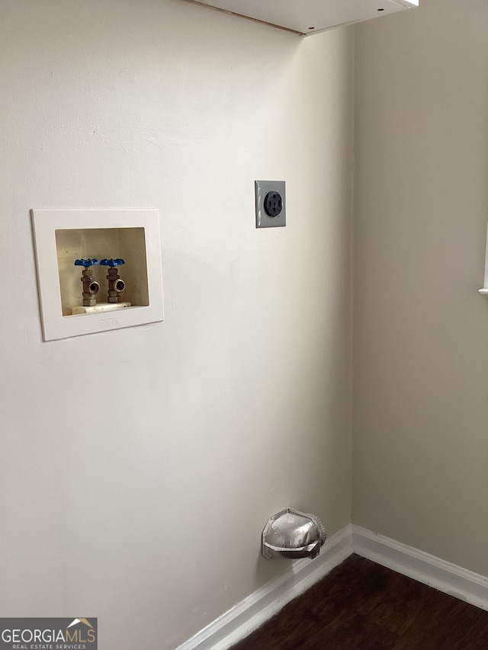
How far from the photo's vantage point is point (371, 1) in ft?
3.93

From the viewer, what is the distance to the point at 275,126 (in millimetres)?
1438

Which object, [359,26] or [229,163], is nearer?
[229,163]

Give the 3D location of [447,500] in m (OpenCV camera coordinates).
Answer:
(0.61, 0.53, 1.67)

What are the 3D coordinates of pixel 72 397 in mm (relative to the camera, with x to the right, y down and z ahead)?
(-342, 144, 1104)

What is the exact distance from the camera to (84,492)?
1.15 m

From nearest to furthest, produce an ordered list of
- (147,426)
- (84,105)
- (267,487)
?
(84,105)
(147,426)
(267,487)

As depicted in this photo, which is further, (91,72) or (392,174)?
(392,174)

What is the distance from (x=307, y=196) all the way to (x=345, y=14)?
18.2 inches

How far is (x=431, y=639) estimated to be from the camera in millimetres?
1494

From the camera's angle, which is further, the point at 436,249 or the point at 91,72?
the point at 436,249

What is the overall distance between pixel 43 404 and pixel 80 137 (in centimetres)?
51

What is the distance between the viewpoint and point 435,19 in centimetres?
148

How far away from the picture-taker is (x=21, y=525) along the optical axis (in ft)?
3.47

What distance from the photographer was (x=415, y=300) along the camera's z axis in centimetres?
165

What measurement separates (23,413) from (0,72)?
599 millimetres

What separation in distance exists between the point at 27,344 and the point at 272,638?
1.07 m

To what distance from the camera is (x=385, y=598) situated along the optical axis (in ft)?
5.45

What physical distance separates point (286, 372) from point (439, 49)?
0.97m

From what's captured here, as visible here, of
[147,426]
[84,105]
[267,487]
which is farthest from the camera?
[267,487]

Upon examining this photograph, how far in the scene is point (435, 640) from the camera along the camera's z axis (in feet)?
4.89

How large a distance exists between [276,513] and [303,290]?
65cm

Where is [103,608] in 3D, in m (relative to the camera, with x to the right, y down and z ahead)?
(-0.31, 0.62, 1.21)
